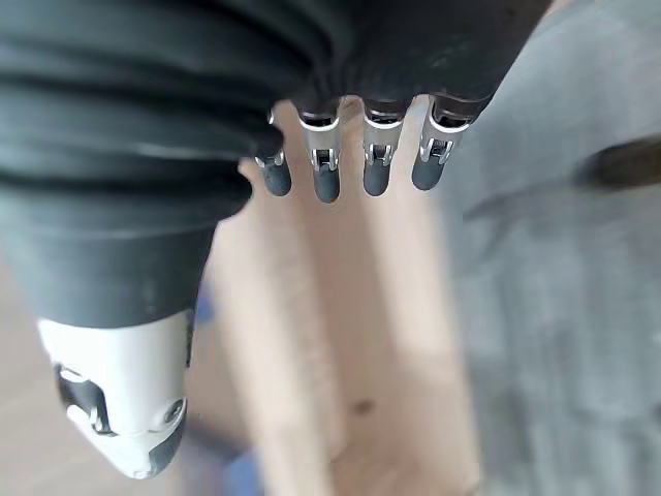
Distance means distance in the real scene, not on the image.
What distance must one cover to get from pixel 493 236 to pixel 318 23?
2.129 ft

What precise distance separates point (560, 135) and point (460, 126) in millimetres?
528

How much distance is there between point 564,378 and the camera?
0.574 metres

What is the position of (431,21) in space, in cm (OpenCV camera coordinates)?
(2.1, -4.3, 5.7)

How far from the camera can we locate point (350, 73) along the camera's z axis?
66mm

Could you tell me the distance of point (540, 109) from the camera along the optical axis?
52.3cm

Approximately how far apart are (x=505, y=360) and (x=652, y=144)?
0.415 metres

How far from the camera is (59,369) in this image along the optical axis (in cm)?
6.4

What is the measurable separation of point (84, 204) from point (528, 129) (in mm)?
663

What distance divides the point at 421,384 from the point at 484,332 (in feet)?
0.555

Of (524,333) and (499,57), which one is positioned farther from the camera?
(524,333)

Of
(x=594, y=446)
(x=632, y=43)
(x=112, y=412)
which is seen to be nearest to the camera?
(x=112, y=412)

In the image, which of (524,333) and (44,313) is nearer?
(44,313)

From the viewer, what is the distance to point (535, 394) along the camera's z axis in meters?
0.609

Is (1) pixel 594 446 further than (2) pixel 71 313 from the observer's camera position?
Yes

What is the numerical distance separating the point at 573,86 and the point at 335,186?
1.806 feet

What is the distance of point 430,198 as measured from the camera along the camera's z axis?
0.624m

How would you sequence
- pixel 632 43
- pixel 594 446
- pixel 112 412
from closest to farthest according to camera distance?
pixel 112 412
pixel 632 43
pixel 594 446

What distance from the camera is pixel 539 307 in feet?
1.902

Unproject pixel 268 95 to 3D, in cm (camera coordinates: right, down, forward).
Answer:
(-0.8, -2.8, 5.5)

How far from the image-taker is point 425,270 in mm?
642

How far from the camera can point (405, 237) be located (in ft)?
2.134

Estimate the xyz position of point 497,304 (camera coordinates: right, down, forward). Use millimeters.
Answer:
(353, 78, 624)
